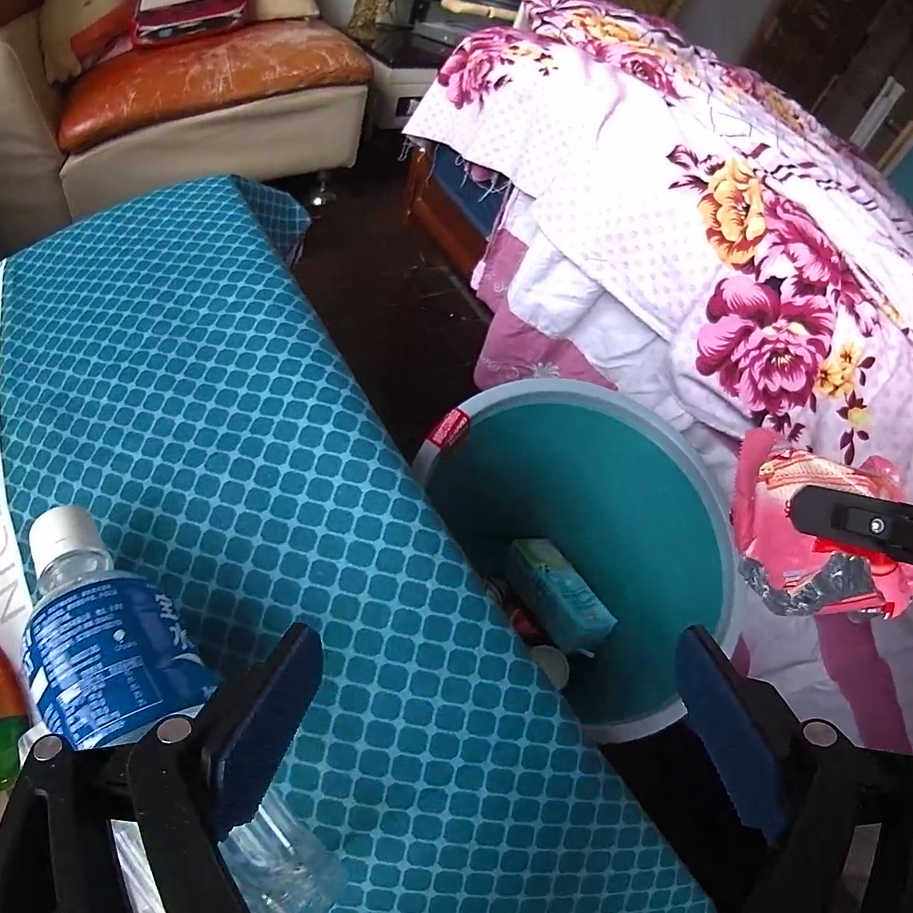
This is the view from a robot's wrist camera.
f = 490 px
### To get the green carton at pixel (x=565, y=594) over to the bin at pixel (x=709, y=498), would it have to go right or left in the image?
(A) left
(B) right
(B)

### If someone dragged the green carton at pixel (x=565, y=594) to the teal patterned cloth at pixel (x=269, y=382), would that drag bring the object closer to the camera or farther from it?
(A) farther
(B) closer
(B)

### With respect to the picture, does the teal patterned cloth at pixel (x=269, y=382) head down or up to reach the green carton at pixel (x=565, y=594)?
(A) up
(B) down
(B)

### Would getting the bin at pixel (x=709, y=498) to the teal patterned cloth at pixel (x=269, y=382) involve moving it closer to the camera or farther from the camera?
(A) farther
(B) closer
(B)

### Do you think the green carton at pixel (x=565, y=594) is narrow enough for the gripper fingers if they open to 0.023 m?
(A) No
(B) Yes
(A)

